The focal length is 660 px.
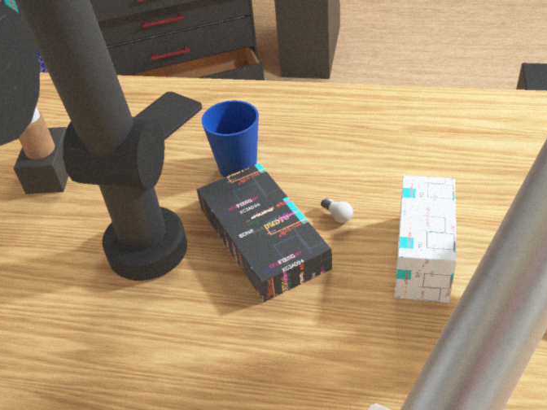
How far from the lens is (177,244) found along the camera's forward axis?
0.79 metres

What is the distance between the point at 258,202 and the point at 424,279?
22.7 centimetres

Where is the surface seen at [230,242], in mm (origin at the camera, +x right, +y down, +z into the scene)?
(-51, 45, 789)

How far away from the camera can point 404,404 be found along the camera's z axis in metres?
0.51

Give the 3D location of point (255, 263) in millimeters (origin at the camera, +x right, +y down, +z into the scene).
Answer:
(-20, 66, 750)

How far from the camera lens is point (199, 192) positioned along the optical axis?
0.84 metres

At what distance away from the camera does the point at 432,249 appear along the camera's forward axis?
69.7cm

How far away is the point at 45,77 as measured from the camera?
3.701 feet

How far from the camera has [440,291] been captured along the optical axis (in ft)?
2.37

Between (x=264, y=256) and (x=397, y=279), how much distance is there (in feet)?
0.50

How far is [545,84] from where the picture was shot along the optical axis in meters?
2.06

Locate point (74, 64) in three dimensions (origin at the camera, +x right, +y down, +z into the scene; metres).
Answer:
(-0.176, -0.124, 0.585)

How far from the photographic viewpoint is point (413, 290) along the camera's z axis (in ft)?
2.39

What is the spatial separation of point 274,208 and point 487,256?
1.148 ft

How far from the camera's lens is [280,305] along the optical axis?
75.1cm

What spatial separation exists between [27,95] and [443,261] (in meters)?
0.46

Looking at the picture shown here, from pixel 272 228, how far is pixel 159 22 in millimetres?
1673
